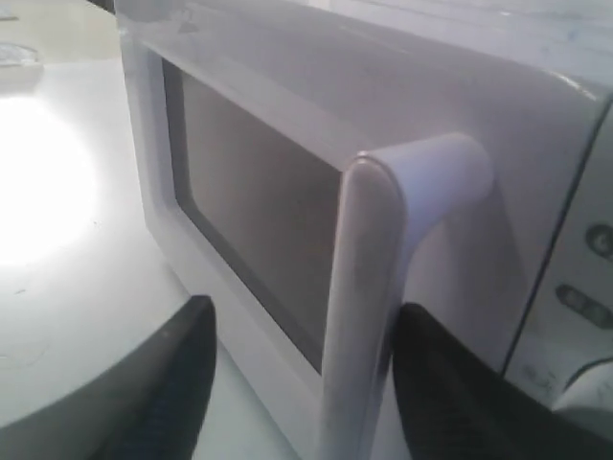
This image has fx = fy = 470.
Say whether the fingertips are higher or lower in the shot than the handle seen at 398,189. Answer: lower
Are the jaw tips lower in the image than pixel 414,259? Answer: yes
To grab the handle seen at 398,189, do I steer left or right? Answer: right
